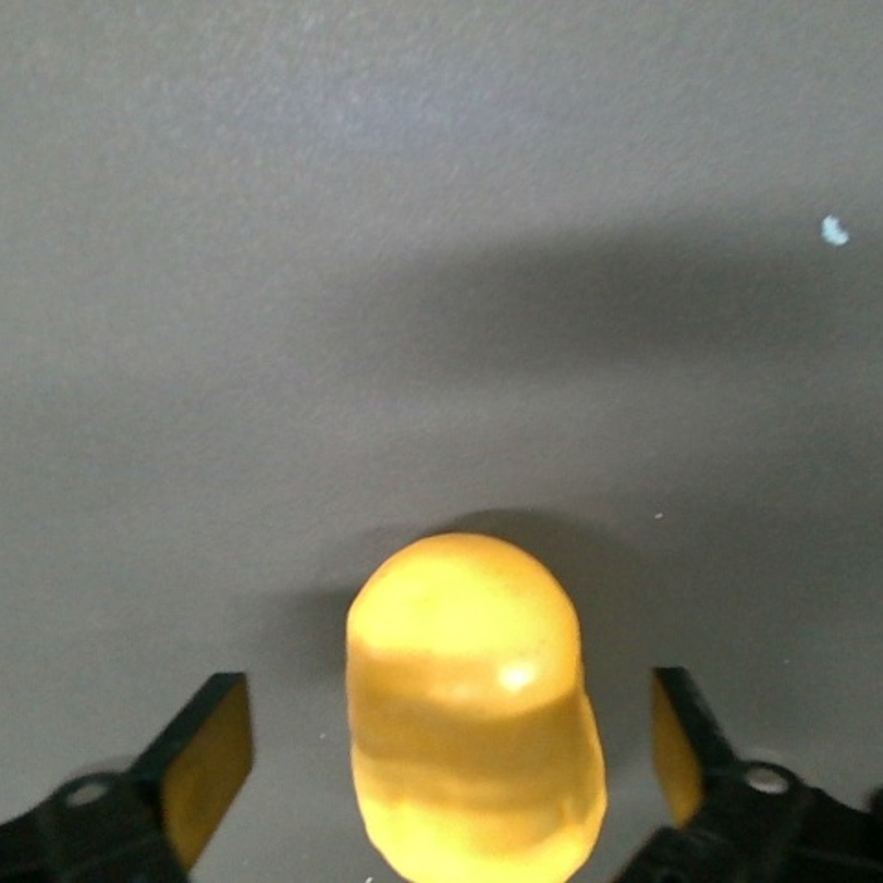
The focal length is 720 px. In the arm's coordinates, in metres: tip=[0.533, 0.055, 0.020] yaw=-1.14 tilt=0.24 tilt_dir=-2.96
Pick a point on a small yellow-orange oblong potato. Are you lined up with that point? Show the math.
Small yellow-orange oblong potato: pixel (473, 707)
Going straight down, the gripper lands at: (454, 719)
Gap right in the image ≈ 0.008 m
Gap up in the image ≈ 0.022 m
Image right, in the arm's axes = (cos(yaw), sin(yaw)) = (cos(-1.14), sin(-1.14)) = (0.418, -0.909)
Image up, in the arm's axes = (-sin(yaw), cos(yaw)) = (0.909, 0.418)
Move = gap right × image right + gap up × image up = 0.008 × (0.418, -0.909) + 0.022 × (0.909, 0.418) = (0.023, 0.002) m
Target = tip + move = (0.533, 0.055) + (0.023, 0.002) = (0.556, 0.057) m
Length of the move = √(0.023² + 0.002²) = 0.023 m
Lined up (within 0.02 m)? 0.023 ≥ 0.02, so no
